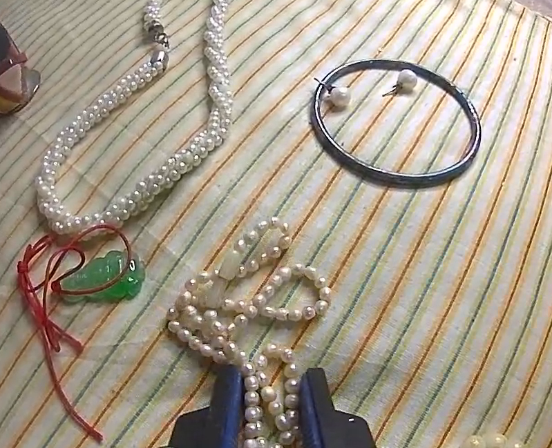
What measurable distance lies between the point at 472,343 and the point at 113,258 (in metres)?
0.12

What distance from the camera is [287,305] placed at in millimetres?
129

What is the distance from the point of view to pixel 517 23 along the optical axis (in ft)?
0.66

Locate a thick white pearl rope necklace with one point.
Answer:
(150,119)

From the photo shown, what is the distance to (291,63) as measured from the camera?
0.588 ft

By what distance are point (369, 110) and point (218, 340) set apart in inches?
4.19

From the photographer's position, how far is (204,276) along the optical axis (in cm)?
13.4

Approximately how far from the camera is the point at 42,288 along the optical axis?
0.435ft

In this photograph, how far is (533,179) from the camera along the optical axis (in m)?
0.15

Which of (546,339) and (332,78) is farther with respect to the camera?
(332,78)

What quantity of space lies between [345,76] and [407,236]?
0.256ft

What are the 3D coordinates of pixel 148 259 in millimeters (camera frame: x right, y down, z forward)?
(-42, 12, 137)

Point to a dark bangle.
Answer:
(398, 125)

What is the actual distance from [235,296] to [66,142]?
10.0 centimetres

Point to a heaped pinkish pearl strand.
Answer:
(251,399)

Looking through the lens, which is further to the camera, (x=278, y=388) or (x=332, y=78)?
(x=332, y=78)

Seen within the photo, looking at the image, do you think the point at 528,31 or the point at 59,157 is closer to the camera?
the point at 59,157

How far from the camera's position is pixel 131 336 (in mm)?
125

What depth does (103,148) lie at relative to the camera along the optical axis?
0.16 meters

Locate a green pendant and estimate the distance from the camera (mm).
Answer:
(105, 279), 134 mm

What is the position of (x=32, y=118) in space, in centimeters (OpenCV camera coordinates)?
(-11.3, -5.2, 17.2)
